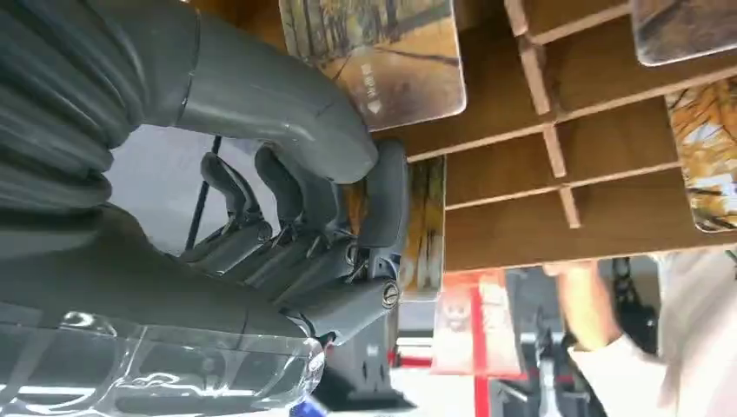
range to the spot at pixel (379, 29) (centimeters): 10.6
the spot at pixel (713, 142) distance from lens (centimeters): 11.1
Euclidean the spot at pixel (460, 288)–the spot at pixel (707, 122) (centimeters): 28.4
